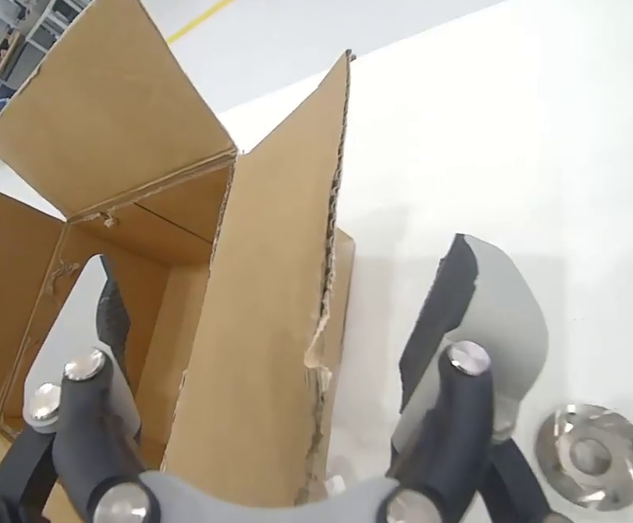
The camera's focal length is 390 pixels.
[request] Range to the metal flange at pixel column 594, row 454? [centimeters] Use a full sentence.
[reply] The z-distance from the camera to the metal flange at pixel column 594, row 454 is 21.5 centimeters.
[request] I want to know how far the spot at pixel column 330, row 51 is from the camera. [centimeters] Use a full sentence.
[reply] From the viewpoint of this photo, the spot at pixel column 330, row 51 is 152.6 centimeters away.
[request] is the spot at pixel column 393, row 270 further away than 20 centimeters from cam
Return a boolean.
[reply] true
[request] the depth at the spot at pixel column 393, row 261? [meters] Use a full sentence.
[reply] The z-distance from the camera to the spot at pixel column 393, row 261 is 0.345 meters.
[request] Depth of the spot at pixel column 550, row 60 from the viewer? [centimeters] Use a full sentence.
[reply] The distance from the camera to the spot at pixel column 550, row 60 is 31.9 centimeters.
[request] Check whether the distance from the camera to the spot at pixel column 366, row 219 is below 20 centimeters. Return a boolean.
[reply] false
